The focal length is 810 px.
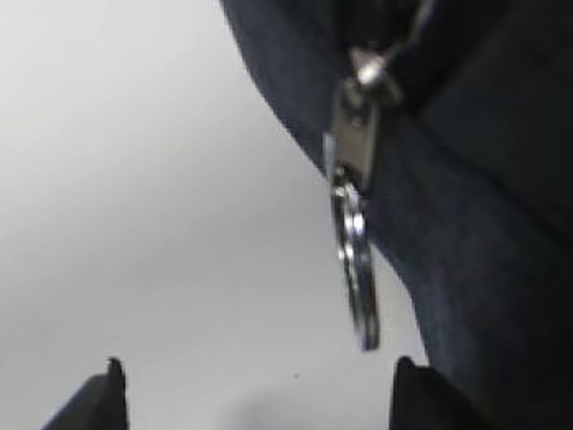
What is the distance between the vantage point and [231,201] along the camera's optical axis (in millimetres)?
190

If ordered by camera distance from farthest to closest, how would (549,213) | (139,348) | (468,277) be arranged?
1. (139,348)
2. (468,277)
3. (549,213)

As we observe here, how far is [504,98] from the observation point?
0.069m

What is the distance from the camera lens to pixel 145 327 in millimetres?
179

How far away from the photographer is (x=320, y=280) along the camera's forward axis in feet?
0.589

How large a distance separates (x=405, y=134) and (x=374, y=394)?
93 mm

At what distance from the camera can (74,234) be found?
190 millimetres

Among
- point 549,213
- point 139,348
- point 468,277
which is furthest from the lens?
point 139,348

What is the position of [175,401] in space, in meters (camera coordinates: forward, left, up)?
(0.171, 0.024, -0.040)

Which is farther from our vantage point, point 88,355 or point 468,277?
point 88,355

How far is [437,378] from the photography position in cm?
11.1

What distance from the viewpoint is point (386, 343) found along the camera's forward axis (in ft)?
0.565

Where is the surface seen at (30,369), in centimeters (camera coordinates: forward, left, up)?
(17.7, 5.7, -3.4)

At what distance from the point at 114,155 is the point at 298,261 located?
54mm

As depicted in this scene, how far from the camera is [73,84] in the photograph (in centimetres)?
20.7

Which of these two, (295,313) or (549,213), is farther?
(295,313)

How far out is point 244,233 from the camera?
0.186m

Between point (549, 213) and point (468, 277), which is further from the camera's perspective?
point (468, 277)

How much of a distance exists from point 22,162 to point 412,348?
4.12 inches

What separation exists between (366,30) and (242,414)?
0.366 feet

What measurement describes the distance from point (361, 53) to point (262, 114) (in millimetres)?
120

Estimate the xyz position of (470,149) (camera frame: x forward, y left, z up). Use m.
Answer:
(0.080, -0.018, 0.006)
